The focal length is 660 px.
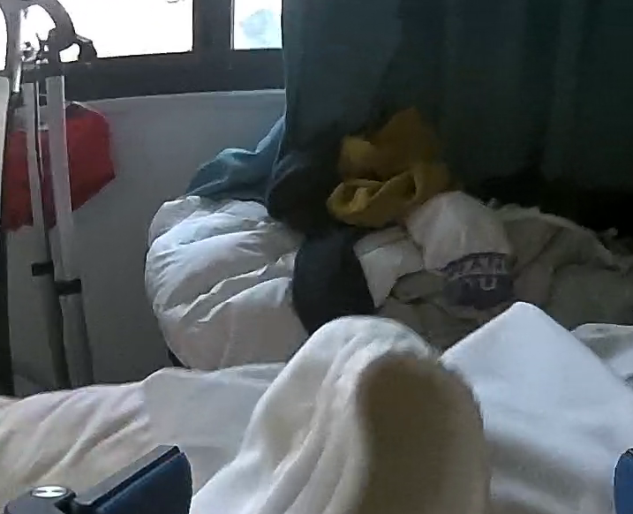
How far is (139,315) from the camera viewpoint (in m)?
1.513

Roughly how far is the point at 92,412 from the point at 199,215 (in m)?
0.789

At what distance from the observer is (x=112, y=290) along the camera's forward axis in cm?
149.1

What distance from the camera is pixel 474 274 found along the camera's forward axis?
1.059 meters

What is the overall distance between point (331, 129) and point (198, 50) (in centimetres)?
50.6

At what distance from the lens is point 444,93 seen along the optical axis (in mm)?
1522

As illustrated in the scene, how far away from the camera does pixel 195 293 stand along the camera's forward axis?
41.26 inches

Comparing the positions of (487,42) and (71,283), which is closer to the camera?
(71,283)

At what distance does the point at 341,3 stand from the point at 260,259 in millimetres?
629

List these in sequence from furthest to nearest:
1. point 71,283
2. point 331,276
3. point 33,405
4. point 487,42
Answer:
point 487,42 > point 71,283 > point 331,276 > point 33,405

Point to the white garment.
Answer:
(364, 502)

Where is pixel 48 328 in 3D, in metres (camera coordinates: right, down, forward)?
(-0.563, 0.141, 1.297)

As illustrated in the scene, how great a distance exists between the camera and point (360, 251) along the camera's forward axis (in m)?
1.090

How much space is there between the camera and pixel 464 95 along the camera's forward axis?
1523 mm

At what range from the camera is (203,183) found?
1377mm

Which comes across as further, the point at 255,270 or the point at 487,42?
the point at 487,42

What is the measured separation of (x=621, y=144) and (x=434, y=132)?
0.654 metres

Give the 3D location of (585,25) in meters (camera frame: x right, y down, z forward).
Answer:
(0.667, -0.604, 1.512)
